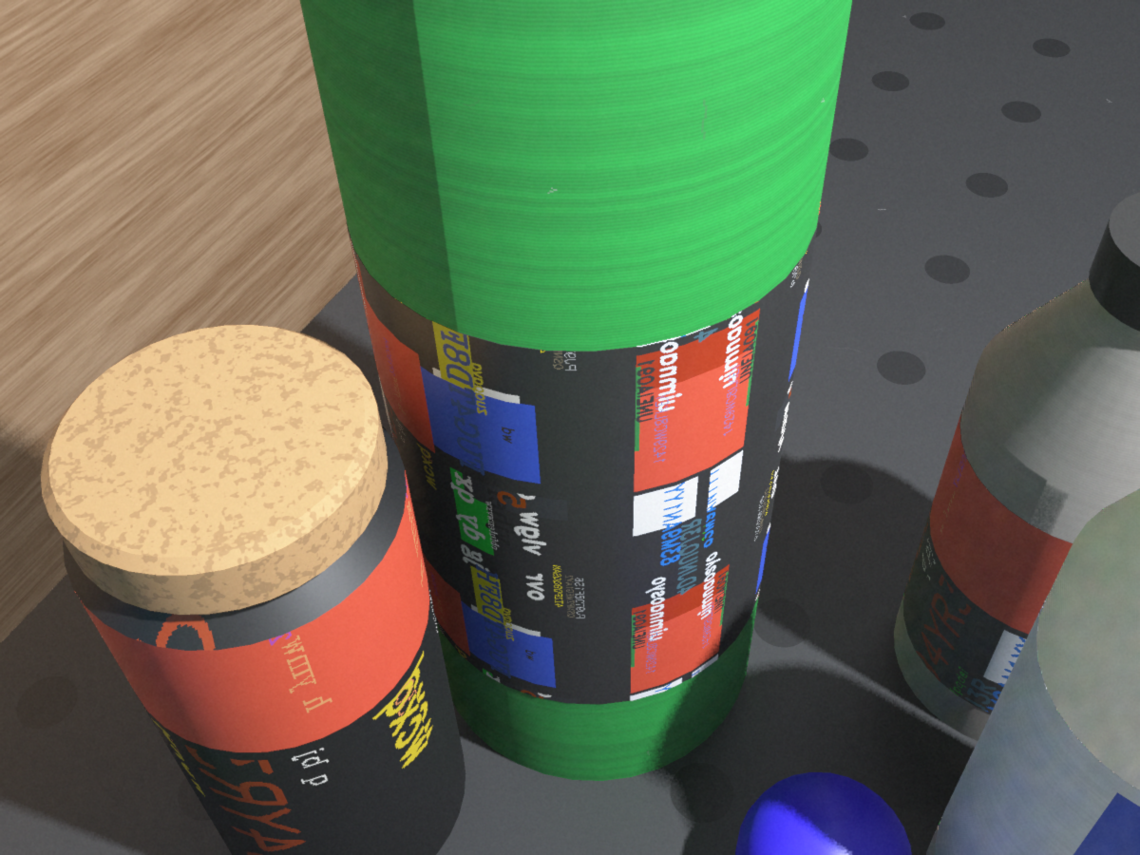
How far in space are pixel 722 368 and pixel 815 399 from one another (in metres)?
0.199

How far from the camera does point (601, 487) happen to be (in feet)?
0.715

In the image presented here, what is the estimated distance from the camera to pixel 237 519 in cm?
18.9

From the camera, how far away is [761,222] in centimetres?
18.6

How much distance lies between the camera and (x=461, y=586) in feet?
0.852

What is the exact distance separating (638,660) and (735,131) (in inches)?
5.33

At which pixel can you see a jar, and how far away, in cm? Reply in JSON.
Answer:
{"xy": [264, 588], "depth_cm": 19.1}

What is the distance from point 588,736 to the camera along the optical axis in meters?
0.289

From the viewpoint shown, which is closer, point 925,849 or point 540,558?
point 540,558

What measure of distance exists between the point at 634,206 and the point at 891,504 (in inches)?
8.67

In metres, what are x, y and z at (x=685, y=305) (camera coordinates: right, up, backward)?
(0.018, 0.019, -0.189)

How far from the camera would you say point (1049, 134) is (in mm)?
493

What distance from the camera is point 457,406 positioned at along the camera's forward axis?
21.1 centimetres

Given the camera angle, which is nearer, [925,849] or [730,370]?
[730,370]

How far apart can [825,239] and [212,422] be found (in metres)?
0.303

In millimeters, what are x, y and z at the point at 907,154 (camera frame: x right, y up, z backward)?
(139, 112, -486)

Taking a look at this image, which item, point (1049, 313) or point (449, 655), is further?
point (449, 655)

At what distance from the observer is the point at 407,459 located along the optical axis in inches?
9.56
